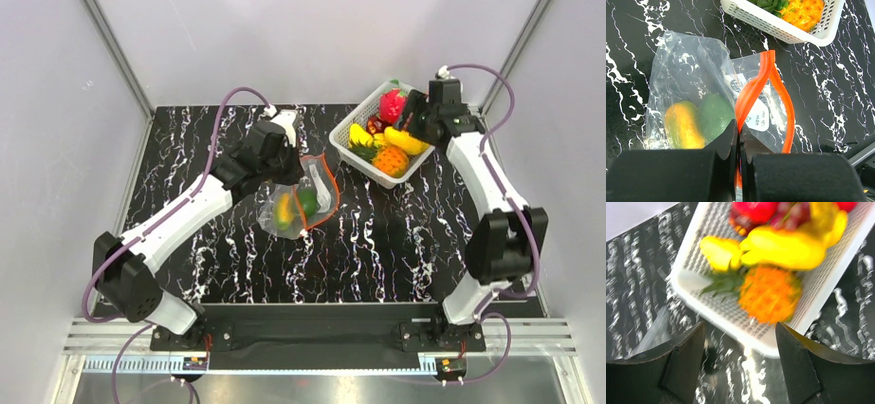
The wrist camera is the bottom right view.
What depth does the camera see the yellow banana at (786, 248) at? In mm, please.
233 mm

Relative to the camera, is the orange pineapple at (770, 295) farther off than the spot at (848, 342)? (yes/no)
no

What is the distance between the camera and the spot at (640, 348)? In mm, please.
500 mm

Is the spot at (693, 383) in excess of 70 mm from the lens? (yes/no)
yes

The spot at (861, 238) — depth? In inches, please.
8.2 in

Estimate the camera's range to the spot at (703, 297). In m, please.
0.316 m

